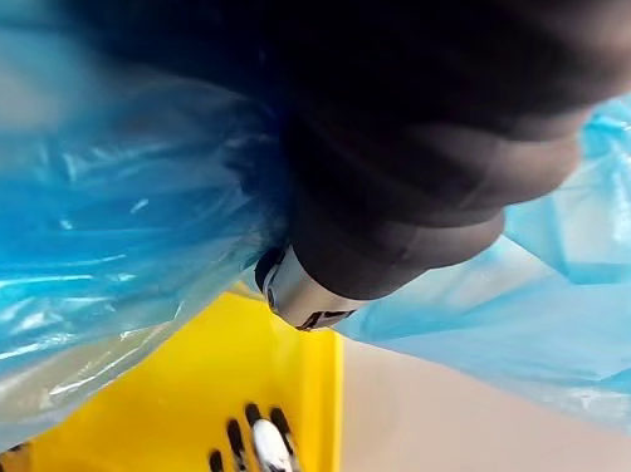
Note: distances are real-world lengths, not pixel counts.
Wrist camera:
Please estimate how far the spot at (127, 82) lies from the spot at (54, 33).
15 millimetres.

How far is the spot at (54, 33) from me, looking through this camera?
77 millimetres.

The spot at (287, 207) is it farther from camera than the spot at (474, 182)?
Yep.

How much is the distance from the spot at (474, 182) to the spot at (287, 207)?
54 millimetres.

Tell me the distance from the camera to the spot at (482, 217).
70 millimetres.

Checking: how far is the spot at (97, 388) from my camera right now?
119 millimetres.

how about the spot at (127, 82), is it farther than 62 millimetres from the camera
Yep.

